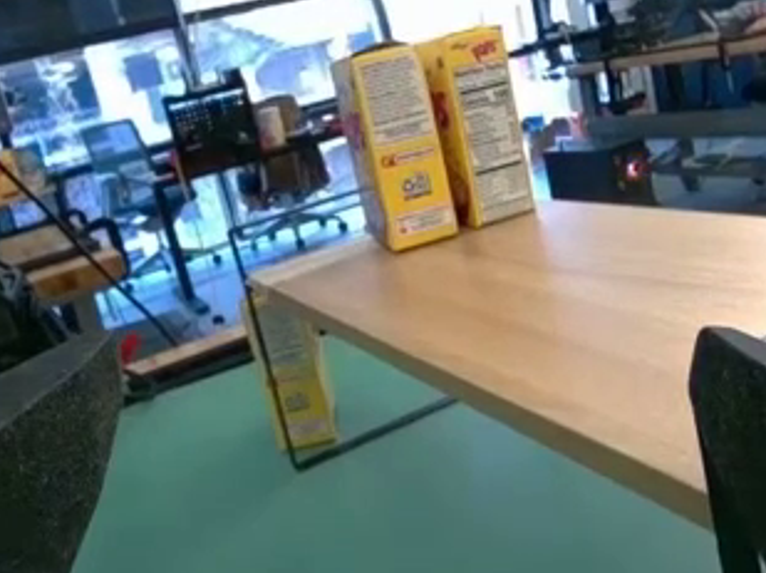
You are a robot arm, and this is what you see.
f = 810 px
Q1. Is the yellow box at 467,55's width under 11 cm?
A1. yes

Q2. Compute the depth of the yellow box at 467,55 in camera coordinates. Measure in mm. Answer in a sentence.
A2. Looking through the camera, the yellow box at 467,55 is about 502 mm away.

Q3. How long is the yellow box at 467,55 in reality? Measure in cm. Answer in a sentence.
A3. The true length of the yellow box at 467,55, not its pixel size, is 12.0 cm.

